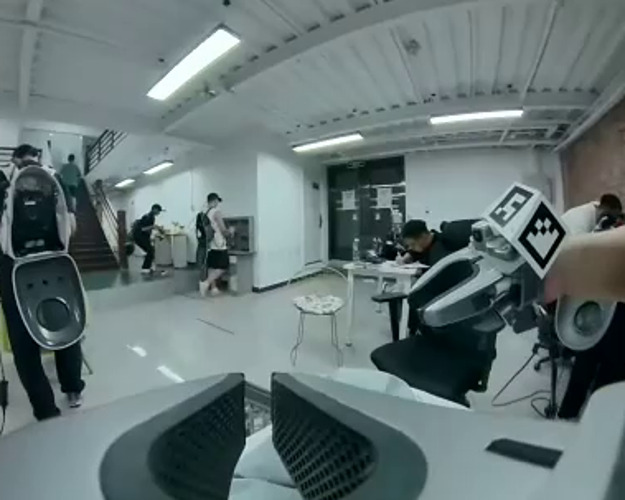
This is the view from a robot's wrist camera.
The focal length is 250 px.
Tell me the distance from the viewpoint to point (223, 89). It's roughly 2.4 m from the lens.
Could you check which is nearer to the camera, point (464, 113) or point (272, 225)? Point (464, 113) is closest.
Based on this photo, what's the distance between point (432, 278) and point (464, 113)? Somewhere around 3.5 m.
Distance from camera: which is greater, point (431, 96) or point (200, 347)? Point (431, 96) is further.
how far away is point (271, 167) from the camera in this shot 4.1 m.
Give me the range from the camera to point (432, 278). Approximately 0.3 m.
